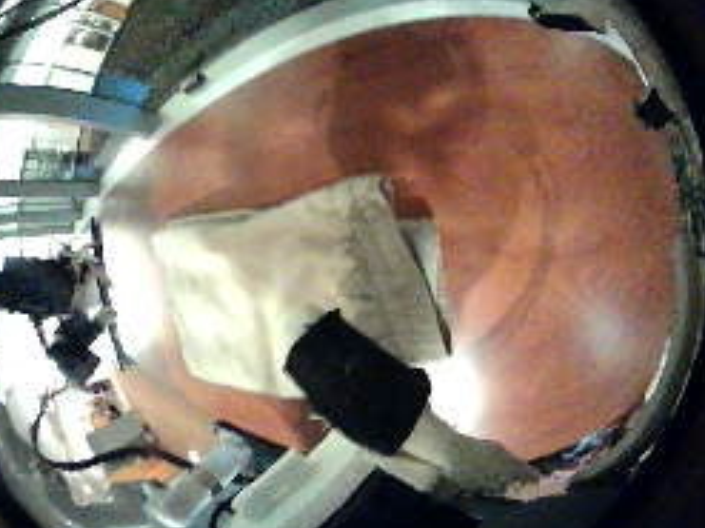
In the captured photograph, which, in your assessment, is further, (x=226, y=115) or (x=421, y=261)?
(x=226, y=115)

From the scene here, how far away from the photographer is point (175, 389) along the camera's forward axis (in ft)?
1.31

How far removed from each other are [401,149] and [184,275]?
35.7cm

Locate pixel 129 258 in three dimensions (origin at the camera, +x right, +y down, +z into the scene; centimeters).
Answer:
(-57.5, 0.3, 37.8)

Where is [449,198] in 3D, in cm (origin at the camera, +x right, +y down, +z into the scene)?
(9.4, -6.0, 19.4)

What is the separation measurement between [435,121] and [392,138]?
0.155 feet

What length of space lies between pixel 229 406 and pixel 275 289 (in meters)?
0.32

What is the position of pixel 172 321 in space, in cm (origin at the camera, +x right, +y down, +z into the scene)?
(-36.2, 13.0, 34.4)

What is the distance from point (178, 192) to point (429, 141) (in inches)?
15.52

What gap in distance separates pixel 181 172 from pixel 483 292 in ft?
1.54

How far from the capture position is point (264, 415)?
1.014 feet

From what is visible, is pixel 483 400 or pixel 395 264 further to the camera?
pixel 483 400

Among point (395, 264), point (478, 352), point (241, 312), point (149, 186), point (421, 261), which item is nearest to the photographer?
point (395, 264)

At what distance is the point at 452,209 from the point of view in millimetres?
196

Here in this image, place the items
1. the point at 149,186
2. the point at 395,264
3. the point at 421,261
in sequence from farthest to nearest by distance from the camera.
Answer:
the point at 149,186 > the point at 421,261 > the point at 395,264

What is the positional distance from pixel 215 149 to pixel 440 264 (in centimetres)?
33.8

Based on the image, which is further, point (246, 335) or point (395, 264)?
point (246, 335)

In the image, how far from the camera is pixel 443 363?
8.69 inches

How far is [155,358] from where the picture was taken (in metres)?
0.41

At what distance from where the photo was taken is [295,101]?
211 mm

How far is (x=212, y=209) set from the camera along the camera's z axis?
269 millimetres

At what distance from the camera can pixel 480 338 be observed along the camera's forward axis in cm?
20.7

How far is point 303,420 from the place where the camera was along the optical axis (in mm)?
286
